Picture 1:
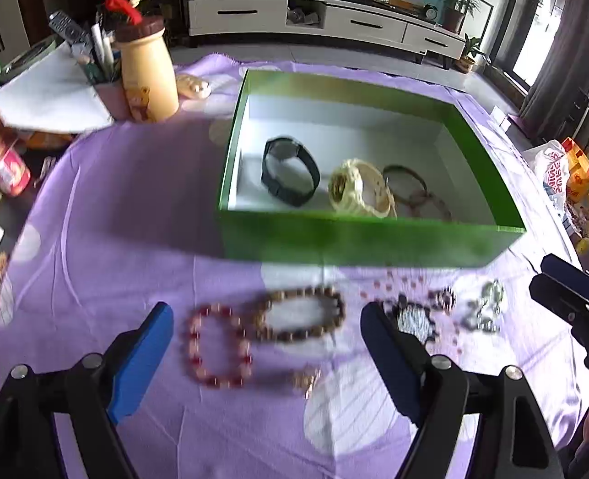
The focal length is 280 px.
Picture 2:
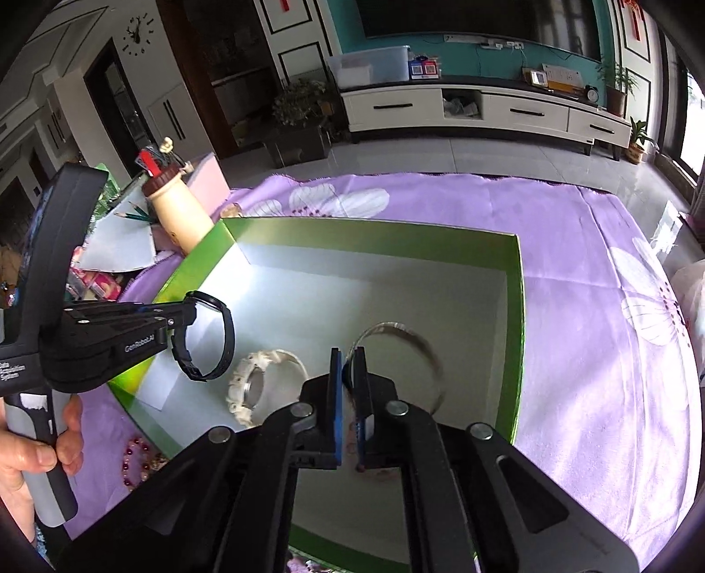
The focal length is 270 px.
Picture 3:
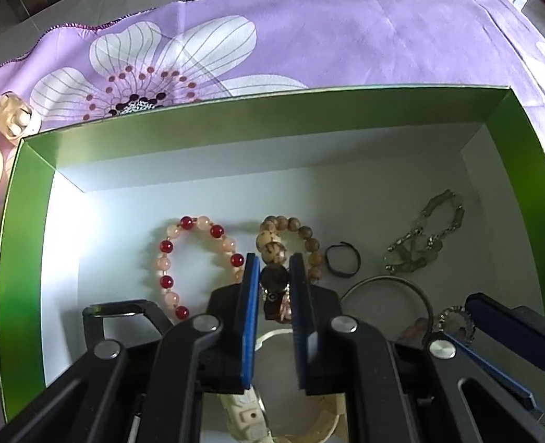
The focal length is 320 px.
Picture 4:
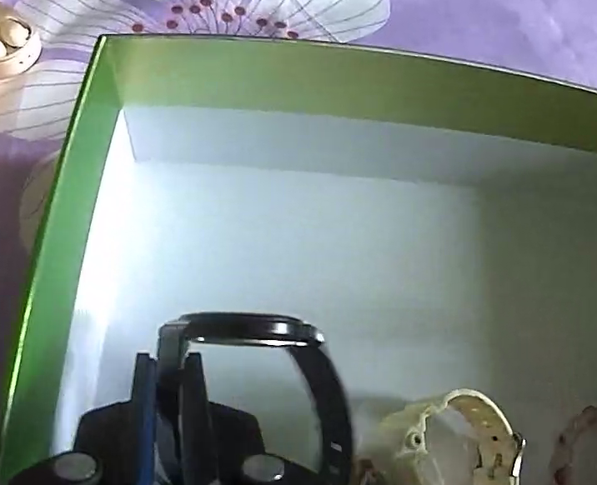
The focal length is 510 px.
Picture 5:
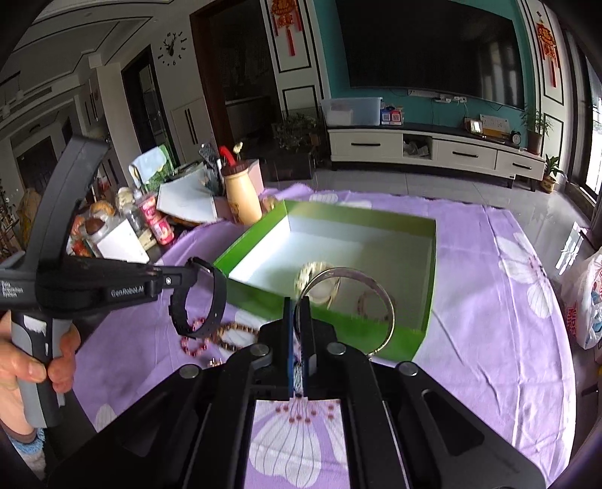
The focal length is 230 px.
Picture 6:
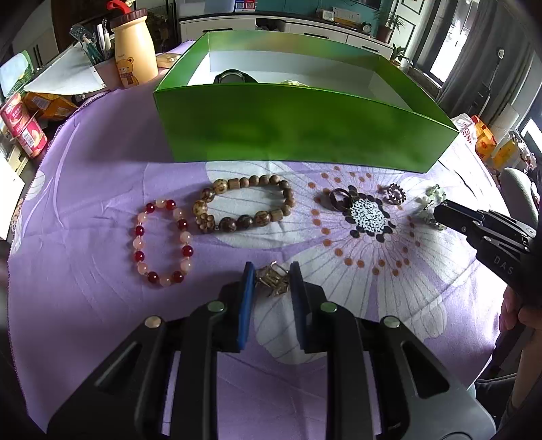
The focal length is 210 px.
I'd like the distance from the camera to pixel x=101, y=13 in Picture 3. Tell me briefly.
Its depth is about 91.6cm.
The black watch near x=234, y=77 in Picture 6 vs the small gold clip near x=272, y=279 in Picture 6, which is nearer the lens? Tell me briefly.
The small gold clip is nearer.
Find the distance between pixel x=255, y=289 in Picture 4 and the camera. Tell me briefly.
19.3cm, roughly.
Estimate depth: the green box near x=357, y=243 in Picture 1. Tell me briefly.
Depth: 20.8cm.
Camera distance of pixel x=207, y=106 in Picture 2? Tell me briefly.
Maybe 187.6cm.
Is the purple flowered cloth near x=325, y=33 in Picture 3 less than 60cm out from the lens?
yes
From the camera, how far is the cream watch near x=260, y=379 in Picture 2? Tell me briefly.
Its depth is about 19.4cm.
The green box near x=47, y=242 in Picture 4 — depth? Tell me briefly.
11.5cm from the camera.
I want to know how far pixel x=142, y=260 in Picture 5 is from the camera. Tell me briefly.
Maybe 46.8cm.
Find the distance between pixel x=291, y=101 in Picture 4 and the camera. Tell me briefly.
Around 17.8cm.
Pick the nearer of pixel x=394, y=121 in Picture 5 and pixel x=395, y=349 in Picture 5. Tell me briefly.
The nearer one is pixel x=395, y=349 in Picture 5.
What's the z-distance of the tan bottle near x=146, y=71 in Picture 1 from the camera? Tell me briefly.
26.0cm from the camera.
